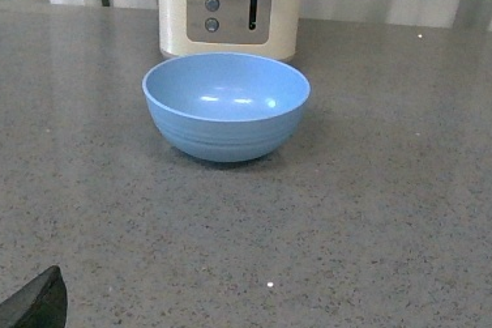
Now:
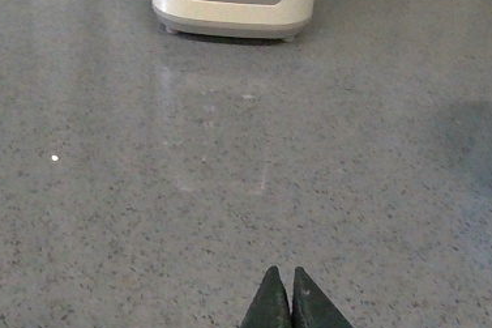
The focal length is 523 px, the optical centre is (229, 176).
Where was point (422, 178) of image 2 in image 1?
[385, 175]
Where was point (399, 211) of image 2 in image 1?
[365, 198]
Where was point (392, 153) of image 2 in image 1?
[361, 158]
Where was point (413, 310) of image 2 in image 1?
[370, 263]
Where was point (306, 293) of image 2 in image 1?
on the gripper
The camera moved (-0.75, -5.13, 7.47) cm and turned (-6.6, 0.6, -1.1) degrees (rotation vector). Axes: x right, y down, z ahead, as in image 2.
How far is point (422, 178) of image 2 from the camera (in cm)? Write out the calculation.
Same point in image 1: (385, 175)
Lens distortion: small
Corrected for the turn = (385, 175) rotated by (6.6, -0.6, 1.1) degrees = (381, 118)
Parallax in y = 118 - 178 = -60 px
Pixels from centre = 118 - 176 = -58 px
Depth = (focal length * move down - pixels from centre * move ahead) / parallax = (523 * (-5.13) - (-58) * 7.47) / (-60) = (-2682.99 - (-433.26)) / (-60) = -2249.73 / (-60) = 37.5 cm
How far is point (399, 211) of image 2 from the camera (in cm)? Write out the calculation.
Same point in image 1: (365, 198)
Lens distortion: small
Corrected for the turn = (365, 198) rotated by (6.6, -0.6, 1.1) degrees = (359, 140)
Parallax in y = 140 - 211 = -71 px
Pixels from centre = 140 - 176 = -36 px
Depth = (focal length * move down - pixels from centre * move ahead) / parallax = (523 * (-5.13) - (-36) * 7.47) / (-71) = (-2682.99 - (-268.92)) / (-71) = -2414.07 / (-71) = 34.0 cm
